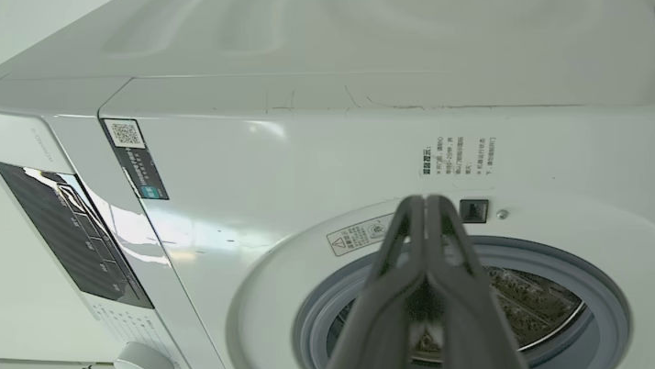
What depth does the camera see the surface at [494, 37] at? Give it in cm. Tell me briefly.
Approximately 36.0 centimetres.
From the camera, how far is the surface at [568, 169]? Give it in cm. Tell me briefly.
Roughly 28.0 centimetres.
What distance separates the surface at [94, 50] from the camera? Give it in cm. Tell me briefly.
Depth: 40.7 centimetres.
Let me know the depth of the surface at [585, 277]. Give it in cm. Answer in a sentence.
I'd say 36.4 centimetres.
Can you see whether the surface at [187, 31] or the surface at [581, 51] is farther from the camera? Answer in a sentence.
The surface at [187, 31] is further away.
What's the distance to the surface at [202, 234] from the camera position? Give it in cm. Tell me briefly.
37.3 centimetres, roughly.
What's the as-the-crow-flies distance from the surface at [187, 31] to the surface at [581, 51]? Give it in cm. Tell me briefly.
Estimated: 33.4 centimetres.
